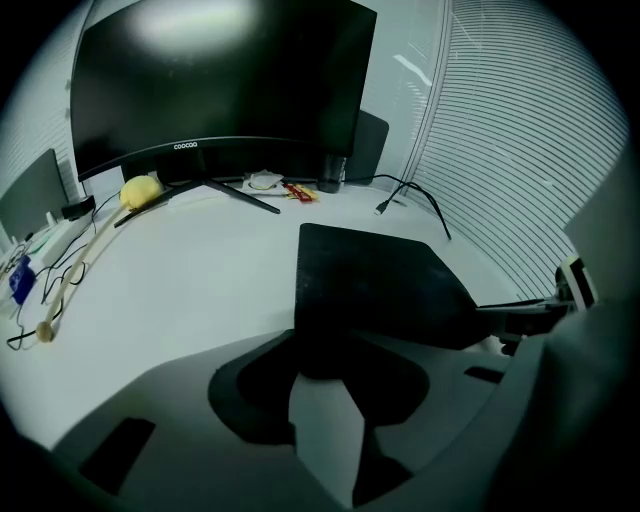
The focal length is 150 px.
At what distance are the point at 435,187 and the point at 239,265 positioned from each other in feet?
2.45

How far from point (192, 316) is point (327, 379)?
13.1 cm

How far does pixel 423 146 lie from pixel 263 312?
838mm

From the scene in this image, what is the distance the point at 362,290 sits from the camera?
15.7 cm

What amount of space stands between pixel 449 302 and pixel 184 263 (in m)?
0.34

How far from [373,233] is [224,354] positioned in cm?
26.9

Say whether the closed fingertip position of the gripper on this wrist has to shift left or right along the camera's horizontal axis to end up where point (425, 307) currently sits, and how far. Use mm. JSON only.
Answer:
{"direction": "right", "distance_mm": 119}

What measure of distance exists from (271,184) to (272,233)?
15.4cm

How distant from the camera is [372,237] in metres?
0.25

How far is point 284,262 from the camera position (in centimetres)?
18.0

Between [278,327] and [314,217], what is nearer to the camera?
[278,327]

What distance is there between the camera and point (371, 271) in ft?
0.60

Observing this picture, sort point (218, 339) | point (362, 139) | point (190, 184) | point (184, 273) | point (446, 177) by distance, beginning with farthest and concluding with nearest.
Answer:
point (446, 177) > point (362, 139) > point (190, 184) > point (184, 273) > point (218, 339)

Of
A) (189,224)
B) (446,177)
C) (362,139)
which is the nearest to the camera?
(189,224)

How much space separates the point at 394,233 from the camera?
29.8 centimetres

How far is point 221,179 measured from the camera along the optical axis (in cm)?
34.0

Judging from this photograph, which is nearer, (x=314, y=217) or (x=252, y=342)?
(x=252, y=342)

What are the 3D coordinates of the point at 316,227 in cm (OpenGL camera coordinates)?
(-0.4, 4.8, -23.9)

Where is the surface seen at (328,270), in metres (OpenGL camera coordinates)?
(0.011, -0.015, -0.170)

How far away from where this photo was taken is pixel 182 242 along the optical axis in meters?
0.17

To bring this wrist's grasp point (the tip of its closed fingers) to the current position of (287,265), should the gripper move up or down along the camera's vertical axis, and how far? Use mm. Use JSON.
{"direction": "up", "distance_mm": 44}

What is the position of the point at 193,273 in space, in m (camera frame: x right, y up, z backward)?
(-0.140, -0.018, -0.139)

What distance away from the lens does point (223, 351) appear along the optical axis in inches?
4.08

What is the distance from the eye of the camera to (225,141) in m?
0.19

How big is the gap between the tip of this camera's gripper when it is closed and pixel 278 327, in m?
0.04

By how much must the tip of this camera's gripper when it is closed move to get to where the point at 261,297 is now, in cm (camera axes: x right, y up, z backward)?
(-6.5, 1.3, -3.1)

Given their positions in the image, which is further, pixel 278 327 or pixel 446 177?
pixel 446 177
